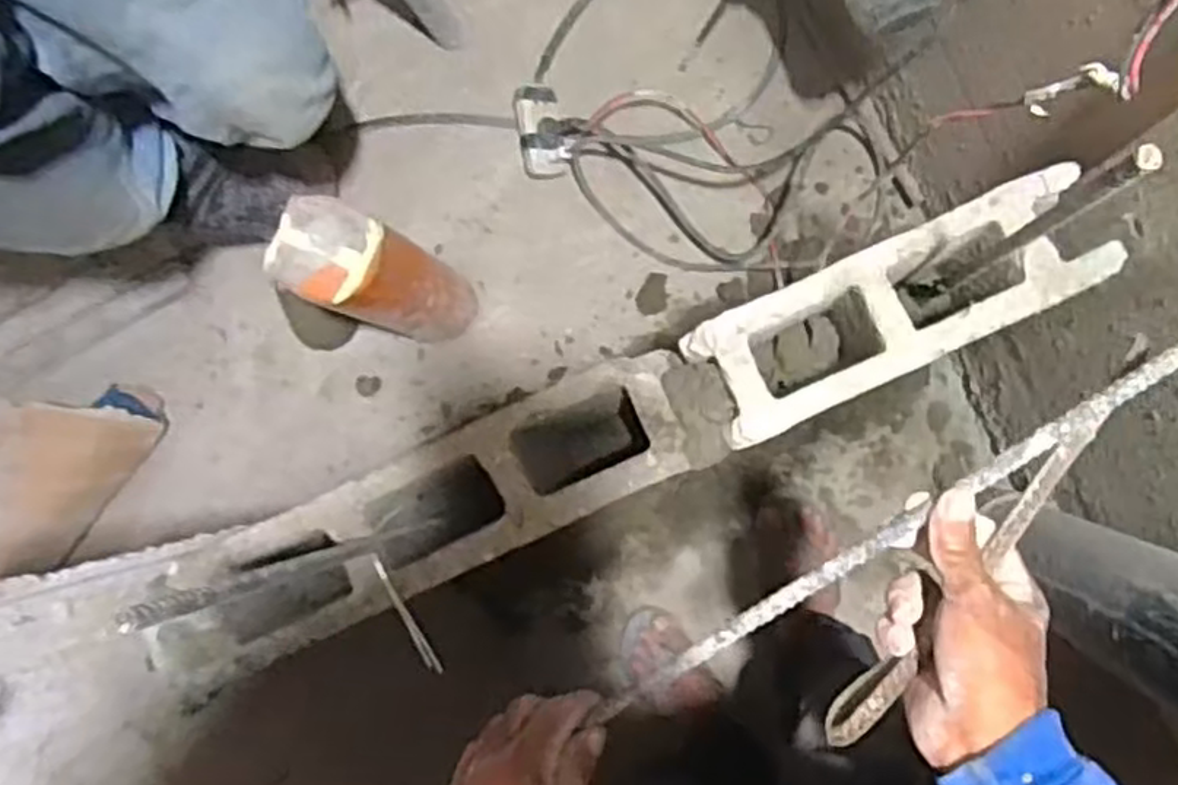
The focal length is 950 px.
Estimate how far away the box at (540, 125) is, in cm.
128.7
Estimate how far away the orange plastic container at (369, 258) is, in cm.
112.1
